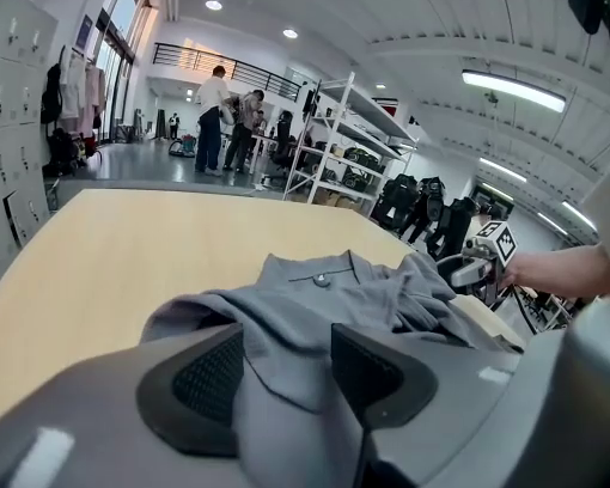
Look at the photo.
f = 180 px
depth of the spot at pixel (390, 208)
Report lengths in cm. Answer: 266.1 cm
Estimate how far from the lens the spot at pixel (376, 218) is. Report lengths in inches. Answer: 114.6 in
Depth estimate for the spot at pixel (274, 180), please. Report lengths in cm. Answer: 326.9 cm
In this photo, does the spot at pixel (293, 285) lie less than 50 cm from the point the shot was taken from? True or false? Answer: true
